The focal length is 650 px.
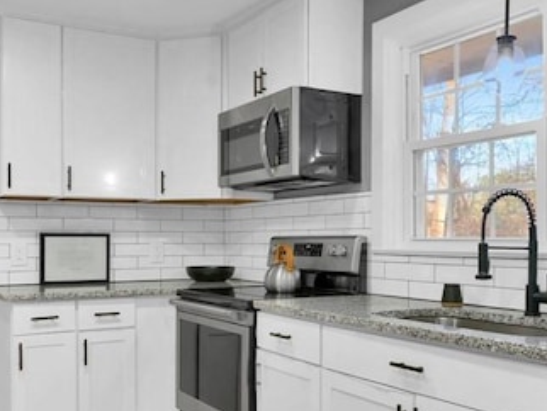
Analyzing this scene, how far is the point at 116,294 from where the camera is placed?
315 cm

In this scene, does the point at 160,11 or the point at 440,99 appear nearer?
the point at 440,99

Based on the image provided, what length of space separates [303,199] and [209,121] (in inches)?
27.9

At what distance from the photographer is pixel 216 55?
3.69 metres

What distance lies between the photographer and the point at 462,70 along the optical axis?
2.78 meters

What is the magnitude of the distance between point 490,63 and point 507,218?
72cm

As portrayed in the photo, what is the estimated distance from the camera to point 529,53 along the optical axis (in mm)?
2503

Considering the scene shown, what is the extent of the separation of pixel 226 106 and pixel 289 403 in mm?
1779

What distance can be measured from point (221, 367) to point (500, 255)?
127 cm

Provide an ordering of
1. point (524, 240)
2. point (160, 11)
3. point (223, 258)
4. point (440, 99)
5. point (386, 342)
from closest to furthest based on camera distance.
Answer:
point (386, 342) → point (524, 240) → point (440, 99) → point (160, 11) → point (223, 258)

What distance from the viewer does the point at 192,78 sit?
369 centimetres

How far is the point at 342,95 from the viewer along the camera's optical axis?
9.98ft

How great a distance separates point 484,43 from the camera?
107 inches

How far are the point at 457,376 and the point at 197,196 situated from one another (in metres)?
2.17

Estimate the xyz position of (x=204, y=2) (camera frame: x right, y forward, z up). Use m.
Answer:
(-0.34, 3.28, 1.00)

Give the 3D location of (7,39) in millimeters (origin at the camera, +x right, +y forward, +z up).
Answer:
(-1350, 3312, 834)

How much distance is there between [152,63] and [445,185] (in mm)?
1818

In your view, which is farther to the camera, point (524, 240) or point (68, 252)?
point (68, 252)

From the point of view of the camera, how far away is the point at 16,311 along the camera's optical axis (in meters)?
2.95

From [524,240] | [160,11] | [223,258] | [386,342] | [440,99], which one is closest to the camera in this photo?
[386,342]

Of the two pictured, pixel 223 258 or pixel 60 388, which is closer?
pixel 60 388

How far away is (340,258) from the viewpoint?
304 cm

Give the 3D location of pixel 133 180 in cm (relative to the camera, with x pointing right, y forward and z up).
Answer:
(-78, 361, 13)
